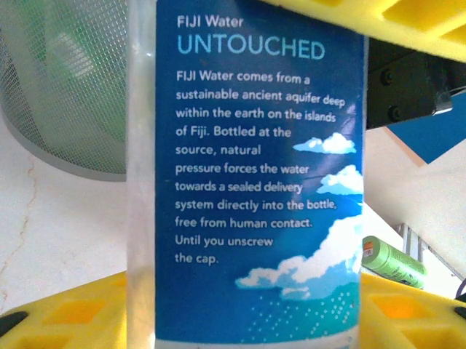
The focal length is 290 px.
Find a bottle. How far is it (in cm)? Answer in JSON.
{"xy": [246, 127], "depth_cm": 5.3}
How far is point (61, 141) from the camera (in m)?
0.268
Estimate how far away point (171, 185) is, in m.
0.053
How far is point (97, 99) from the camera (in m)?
0.232
